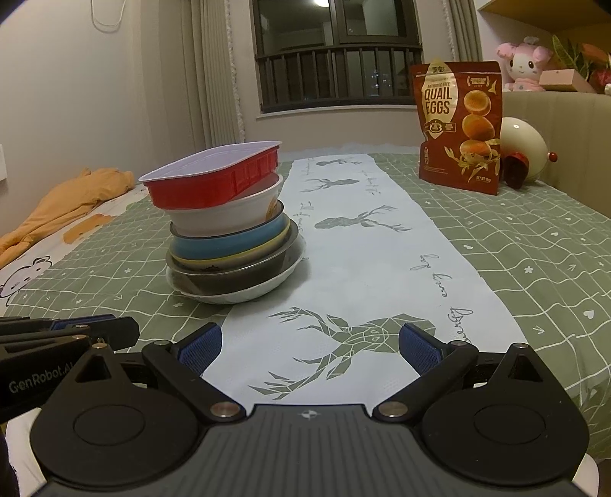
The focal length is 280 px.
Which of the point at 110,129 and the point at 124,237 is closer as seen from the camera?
the point at 124,237

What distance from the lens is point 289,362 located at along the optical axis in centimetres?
22.9

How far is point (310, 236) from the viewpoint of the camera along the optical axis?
44.9 centimetres

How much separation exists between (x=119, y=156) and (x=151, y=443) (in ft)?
5.858

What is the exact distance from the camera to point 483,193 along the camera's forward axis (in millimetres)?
610

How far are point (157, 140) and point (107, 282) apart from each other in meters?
1.697

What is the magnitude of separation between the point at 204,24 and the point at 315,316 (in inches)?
104.93

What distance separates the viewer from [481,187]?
0.607m

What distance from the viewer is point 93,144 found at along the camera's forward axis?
3.640 feet

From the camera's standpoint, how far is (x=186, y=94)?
6.474ft

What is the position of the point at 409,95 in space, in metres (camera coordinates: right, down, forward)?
(0.818, -1.329, 1.957)

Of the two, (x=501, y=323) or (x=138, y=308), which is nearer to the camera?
(x=501, y=323)

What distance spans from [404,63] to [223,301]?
2.437 m

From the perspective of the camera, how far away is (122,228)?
61.2cm

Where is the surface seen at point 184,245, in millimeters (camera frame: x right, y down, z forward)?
(-137, -14, 289)

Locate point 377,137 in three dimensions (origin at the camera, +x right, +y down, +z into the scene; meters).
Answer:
(0.540, -0.966, 2.095)

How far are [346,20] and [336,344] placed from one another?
2.553 m

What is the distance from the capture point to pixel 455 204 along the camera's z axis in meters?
0.531

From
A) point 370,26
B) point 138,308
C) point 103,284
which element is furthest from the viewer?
point 370,26

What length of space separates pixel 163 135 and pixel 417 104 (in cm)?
174.9

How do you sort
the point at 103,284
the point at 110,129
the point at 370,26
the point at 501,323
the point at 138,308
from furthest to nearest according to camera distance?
the point at 370,26 > the point at 110,129 > the point at 103,284 > the point at 138,308 > the point at 501,323

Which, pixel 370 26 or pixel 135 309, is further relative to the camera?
pixel 370 26

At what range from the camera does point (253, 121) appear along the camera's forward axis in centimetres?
217.3
